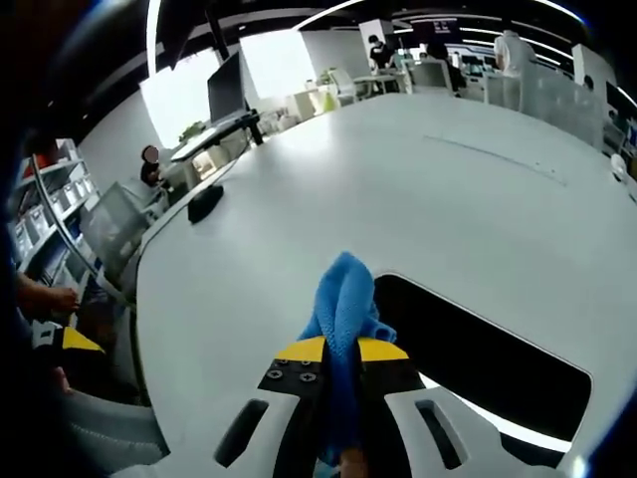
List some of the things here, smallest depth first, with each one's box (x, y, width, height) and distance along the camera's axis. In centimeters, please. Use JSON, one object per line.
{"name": "black computer mouse", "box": [187, 184, 37, 40], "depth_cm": 32.7}
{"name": "black monitor", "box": [208, 53, 38, 70], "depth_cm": 51.6}
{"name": "green potted plant", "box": [179, 121, 26, 21], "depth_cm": 189.1}
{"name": "gray mesh office chair", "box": [327, 69, 44, 37], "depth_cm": 272.1}
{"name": "green potted plant", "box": [317, 67, 18, 19], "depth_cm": 307.0}

